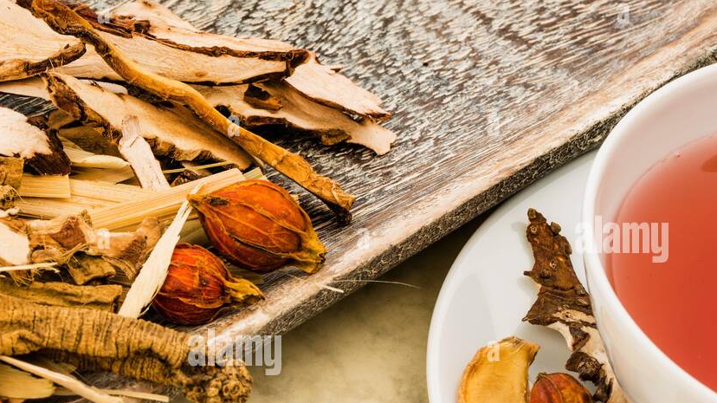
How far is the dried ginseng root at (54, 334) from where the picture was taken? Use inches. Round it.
The depth is 13 in.
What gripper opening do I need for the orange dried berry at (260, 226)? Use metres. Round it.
Roughly 0.02 m.
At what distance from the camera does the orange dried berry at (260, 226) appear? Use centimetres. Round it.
That's 33 cm.
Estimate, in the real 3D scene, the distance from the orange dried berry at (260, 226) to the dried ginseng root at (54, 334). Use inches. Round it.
It's about 2 in.
